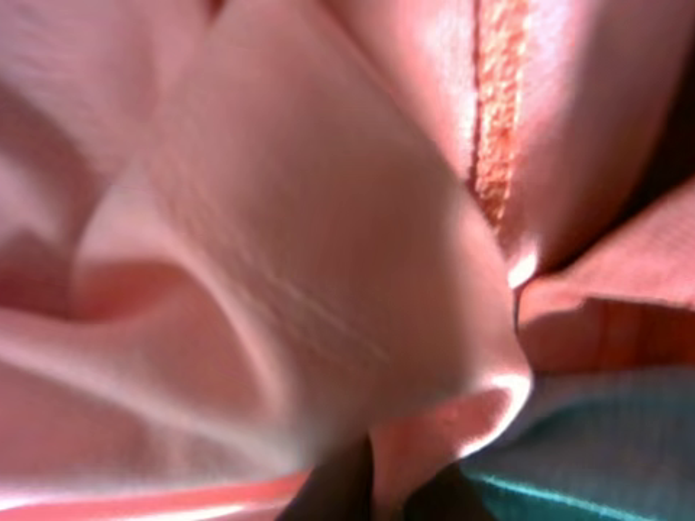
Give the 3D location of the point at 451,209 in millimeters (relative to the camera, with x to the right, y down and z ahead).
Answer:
(17, -8, 75)

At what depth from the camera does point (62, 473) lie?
0.362 feet

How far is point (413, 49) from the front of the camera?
0.215 feet

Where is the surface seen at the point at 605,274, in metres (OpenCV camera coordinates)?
(0.046, 0.002, 0.079)

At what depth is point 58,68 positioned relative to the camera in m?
0.074

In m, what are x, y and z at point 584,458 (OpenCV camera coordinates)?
(0.050, 0.042, 0.095)

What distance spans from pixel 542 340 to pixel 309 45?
6.5cm

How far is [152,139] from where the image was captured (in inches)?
3.06

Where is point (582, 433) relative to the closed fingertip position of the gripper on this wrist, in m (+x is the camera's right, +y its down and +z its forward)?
(0.042, 0.002, 0.001)

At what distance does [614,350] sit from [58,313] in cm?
10.9

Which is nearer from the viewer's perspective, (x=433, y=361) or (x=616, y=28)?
(x=616, y=28)

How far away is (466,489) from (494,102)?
0.054 metres

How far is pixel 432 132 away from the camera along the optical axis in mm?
71

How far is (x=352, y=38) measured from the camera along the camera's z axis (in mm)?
67

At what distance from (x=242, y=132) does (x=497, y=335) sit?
2.14 inches

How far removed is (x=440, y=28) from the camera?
0.063 m

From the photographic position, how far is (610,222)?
7.7cm

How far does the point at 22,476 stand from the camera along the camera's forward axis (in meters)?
0.111

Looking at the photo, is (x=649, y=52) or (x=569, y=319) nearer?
(x=649, y=52)

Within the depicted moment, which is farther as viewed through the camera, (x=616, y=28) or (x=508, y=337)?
(x=508, y=337)

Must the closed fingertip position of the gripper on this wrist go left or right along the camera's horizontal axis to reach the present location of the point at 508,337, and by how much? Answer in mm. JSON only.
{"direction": "right", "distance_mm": 22}

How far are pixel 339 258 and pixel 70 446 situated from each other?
0.079 metres

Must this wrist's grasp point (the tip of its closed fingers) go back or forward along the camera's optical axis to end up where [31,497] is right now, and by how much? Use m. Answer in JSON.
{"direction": "forward", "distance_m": 0.018}

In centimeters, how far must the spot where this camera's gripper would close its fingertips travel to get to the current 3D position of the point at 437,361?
2.2

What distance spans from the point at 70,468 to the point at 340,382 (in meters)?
0.070
